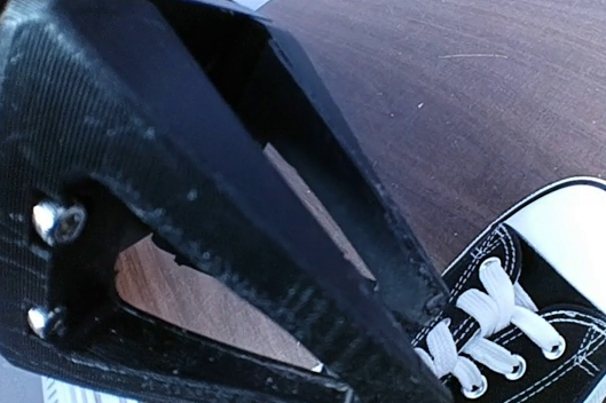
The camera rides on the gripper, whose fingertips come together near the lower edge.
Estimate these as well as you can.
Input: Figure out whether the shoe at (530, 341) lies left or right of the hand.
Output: Right.
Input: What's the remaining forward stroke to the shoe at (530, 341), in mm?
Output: 28 mm.
